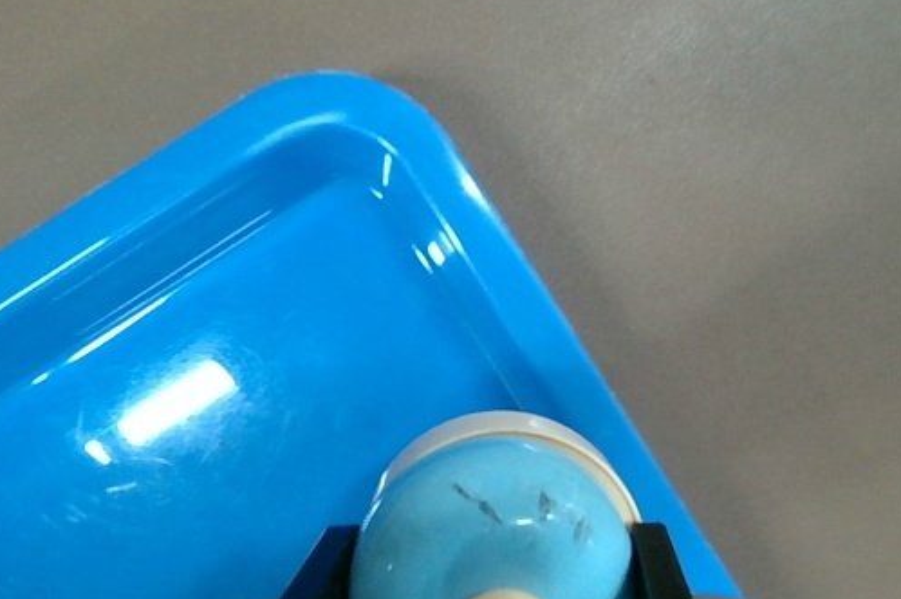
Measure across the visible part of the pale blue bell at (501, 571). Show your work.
Real span ≈ 5.4 cm
Opposite edges: (352, 571), (631, 571)
Span in pixels = 631 - 352 = 279 px
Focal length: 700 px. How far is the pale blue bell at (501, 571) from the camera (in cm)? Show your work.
Depth = focal length × real span / span in pixels = 700 × 5.4 / 279 = 13.5 cm
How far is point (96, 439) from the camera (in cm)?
20.9
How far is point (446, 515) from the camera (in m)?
0.130
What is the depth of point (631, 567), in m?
0.139
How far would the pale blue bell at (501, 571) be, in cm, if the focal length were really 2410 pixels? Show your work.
Depth = focal length × real span / span in pixels = 2410 × 5.4 / 279 = 46.6 cm
